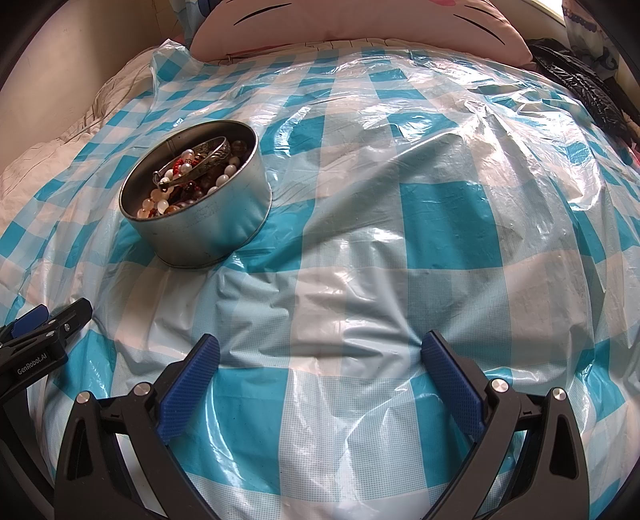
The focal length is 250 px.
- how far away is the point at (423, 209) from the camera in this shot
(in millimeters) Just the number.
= 127
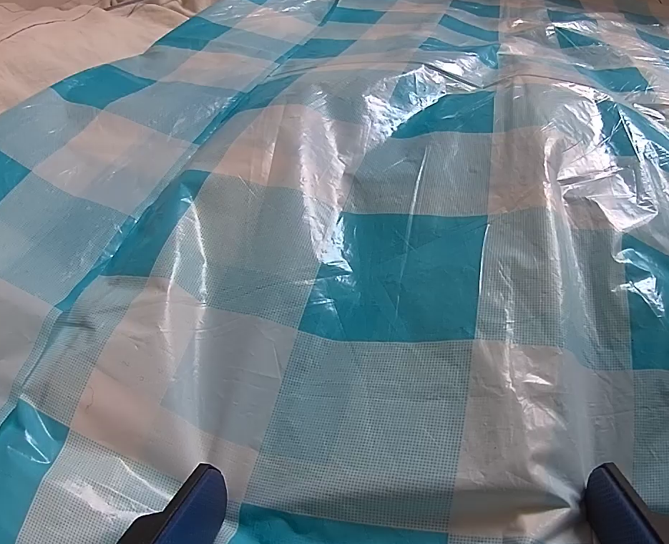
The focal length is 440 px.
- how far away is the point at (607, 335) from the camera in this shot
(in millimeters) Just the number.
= 115
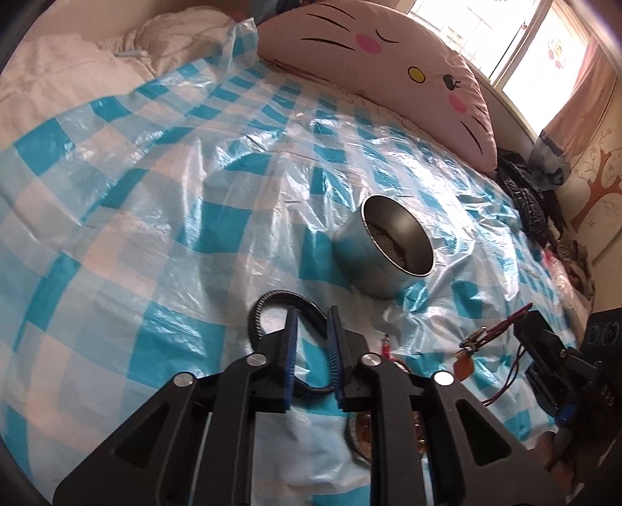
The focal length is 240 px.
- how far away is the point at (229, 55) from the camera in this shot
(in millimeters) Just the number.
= 379
